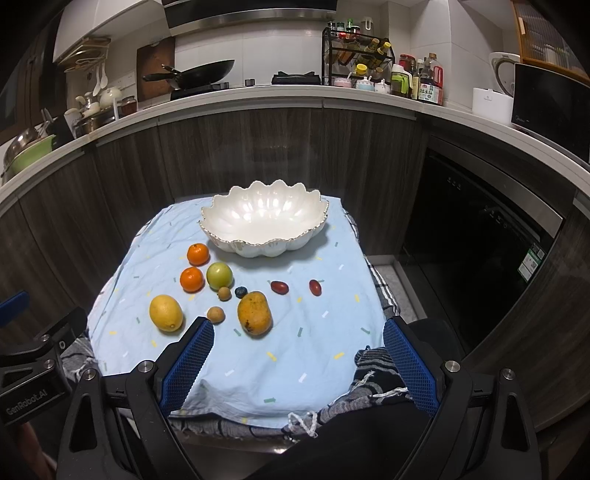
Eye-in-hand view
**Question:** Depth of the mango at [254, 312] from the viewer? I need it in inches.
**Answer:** It's roughly 12.3 in from the lens.

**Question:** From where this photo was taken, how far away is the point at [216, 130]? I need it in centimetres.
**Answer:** Estimated at 66.7 cm.

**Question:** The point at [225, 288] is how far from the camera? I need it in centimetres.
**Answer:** 37.0 cm or so.

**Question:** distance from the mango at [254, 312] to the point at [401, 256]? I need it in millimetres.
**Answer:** 895 mm

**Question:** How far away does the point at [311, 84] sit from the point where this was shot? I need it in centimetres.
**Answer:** I'd estimate 73.3 cm.

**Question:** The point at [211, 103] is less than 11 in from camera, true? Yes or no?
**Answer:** no

